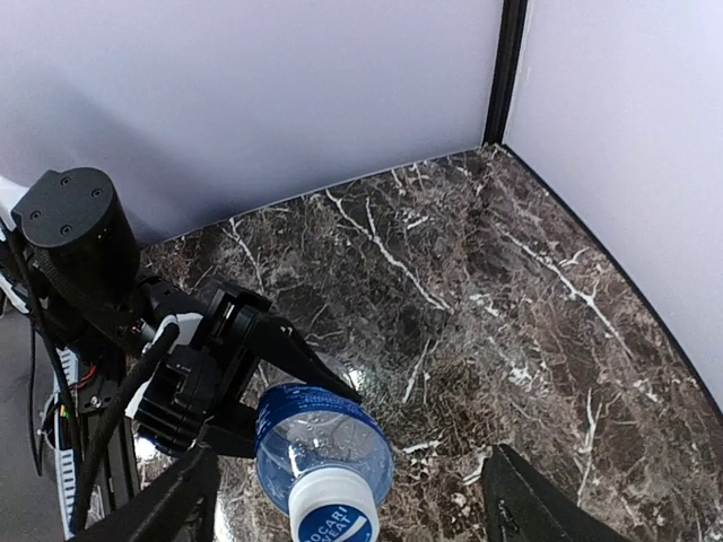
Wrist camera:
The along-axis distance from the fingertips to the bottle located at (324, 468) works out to 0.023 m.
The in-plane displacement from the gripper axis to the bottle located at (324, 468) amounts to 0.010 m to the left and 0.032 m down.
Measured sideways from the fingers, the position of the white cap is 0.006 m to the left.
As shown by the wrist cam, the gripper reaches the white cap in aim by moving down.
